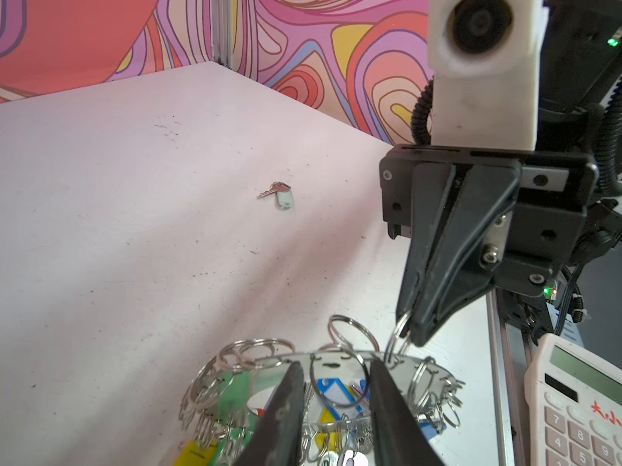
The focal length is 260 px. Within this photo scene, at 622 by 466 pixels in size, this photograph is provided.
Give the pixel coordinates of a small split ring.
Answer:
[393,342]

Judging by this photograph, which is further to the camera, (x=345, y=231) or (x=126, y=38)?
(x=126, y=38)

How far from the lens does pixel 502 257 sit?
5.05 inches

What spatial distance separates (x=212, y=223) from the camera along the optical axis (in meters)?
0.333

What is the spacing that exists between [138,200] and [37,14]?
343 millimetres

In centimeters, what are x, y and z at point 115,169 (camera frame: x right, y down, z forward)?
(-24.9, -7.7, 36.3)

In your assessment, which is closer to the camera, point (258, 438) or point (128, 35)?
point (258, 438)

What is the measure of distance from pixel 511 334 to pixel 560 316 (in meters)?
0.070

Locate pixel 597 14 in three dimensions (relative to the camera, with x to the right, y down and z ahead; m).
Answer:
(0.143, -0.103, 0.115)

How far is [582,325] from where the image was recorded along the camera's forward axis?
339 millimetres

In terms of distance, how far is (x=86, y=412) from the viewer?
200 mm

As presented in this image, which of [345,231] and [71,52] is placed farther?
[71,52]

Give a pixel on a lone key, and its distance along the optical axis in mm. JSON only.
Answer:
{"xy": [282, 196], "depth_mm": 386}

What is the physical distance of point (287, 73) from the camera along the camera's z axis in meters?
0.695

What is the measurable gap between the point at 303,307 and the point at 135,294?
157 millimetres

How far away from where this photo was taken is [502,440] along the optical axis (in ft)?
0.754

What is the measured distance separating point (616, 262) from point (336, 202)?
0.579m

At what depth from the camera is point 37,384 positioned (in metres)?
0.206

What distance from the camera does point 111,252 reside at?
284mm
